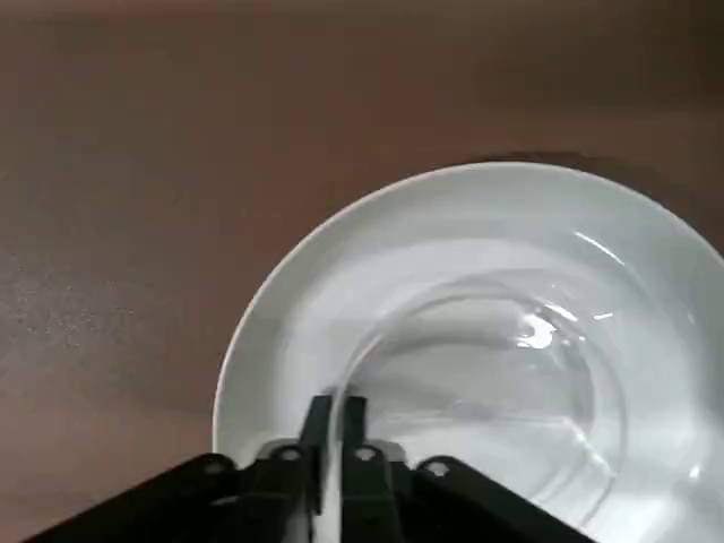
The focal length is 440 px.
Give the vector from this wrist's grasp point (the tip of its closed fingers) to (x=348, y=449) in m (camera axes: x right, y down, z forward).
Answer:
(0.004, -0.005, -0.041)

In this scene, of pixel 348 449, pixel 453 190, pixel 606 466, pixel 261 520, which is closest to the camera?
pixel 261 520

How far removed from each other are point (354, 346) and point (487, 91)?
97mm

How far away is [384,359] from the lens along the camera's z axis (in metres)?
0.153

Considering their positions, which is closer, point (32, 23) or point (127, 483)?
point (32, 23)

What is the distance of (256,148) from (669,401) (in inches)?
6.56

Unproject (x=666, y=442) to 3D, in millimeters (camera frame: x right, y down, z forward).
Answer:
(106, 58, 153)

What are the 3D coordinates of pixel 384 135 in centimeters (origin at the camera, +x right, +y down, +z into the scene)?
(0.7, -4.8, 14.8)

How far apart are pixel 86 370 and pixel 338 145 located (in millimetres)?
124

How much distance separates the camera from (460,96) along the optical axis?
0.145 meters

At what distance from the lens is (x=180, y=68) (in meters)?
0.145

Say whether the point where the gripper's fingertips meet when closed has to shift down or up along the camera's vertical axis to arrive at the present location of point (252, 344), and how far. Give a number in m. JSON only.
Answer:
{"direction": "up", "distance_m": 0.029}

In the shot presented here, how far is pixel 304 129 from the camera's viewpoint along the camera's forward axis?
0.485 feet

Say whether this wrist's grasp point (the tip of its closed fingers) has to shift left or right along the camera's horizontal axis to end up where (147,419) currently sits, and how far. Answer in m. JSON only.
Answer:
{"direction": "left", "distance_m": 0.073}

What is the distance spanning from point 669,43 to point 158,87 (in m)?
0.169

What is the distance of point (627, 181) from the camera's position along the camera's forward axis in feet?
0.488

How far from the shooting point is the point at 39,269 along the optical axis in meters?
0.156

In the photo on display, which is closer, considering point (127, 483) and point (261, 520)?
point (261, 520)

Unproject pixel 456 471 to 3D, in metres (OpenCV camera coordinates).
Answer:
(0.021, 0.045, 0.101)

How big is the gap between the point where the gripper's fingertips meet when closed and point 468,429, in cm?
4.6

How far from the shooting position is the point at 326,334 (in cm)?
15.2

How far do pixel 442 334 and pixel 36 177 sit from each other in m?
0.151

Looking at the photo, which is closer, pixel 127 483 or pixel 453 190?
pixel 453 190

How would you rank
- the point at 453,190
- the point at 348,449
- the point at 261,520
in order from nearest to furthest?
the point at 261,520, the point at 348,449, the point at 453,190

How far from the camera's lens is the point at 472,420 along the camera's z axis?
0.516ft

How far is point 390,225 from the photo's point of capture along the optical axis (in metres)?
0.141

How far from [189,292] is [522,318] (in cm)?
11.7
